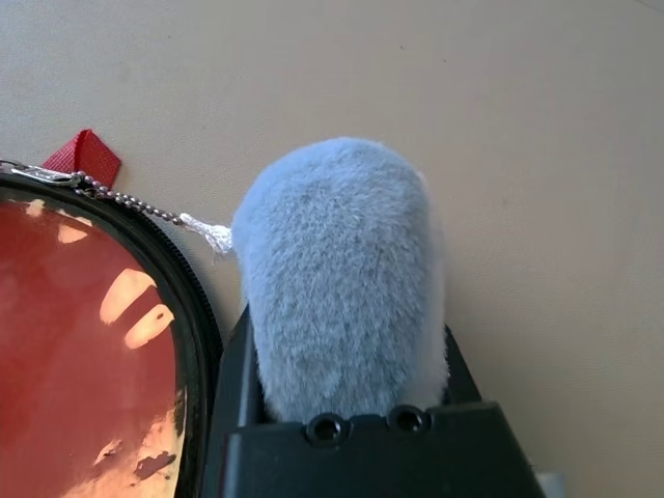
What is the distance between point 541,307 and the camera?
0.162m

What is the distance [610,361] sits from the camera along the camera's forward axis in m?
0.156

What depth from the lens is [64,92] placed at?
198mm

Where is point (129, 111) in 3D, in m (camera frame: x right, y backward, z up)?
(-0.095, -0.194, 0.066)

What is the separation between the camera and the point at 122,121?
193 mm

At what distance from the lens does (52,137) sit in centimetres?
19.1

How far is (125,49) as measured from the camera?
203 mm

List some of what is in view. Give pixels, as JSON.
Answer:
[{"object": "bead chain", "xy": [125, 200]}, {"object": "fluffy grey-blue pom-pom", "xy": [337, 270]}]

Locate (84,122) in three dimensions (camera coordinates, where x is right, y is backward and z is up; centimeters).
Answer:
(-11.6, -19.3, 6.0)

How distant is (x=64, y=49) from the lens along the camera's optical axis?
204mm

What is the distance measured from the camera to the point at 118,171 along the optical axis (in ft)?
0.612
